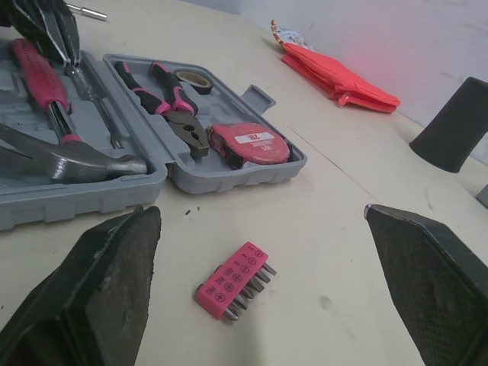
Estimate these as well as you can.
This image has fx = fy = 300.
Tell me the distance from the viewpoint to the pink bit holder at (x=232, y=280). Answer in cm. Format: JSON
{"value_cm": 14.9}
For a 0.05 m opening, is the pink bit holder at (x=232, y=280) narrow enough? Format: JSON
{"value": true}
